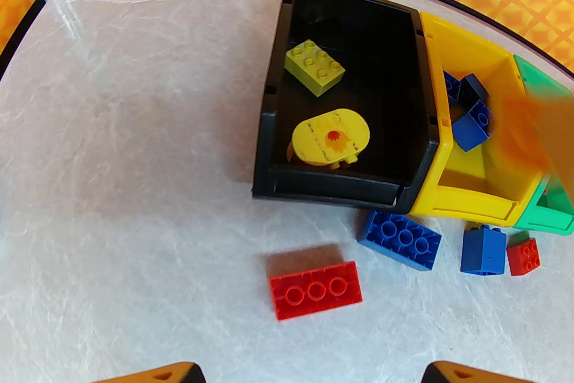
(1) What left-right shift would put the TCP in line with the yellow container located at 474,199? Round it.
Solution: Right by 15 centimetres.
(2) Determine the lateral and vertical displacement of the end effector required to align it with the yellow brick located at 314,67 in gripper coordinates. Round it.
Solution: Right by 2 centimetres, up by 8 centimetres.
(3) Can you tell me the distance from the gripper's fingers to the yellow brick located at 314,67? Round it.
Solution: 24 centimetres.
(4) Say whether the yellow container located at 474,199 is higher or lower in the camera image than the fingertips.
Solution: Higher.
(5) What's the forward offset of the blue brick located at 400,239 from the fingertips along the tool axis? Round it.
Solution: 15 centimetres.
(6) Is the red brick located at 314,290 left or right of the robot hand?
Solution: Right.
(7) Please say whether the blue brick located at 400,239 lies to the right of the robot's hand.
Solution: Yes.
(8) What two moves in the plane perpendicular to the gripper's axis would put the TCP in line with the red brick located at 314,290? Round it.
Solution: Right by 2 centimetres, down by 7 centimetres.
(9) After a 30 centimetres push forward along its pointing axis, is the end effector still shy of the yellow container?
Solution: No.
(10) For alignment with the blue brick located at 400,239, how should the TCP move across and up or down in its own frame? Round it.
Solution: Right by 9 centimetres, down by 5 centimetres.
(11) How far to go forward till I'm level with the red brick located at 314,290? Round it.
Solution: 12 centimetres.
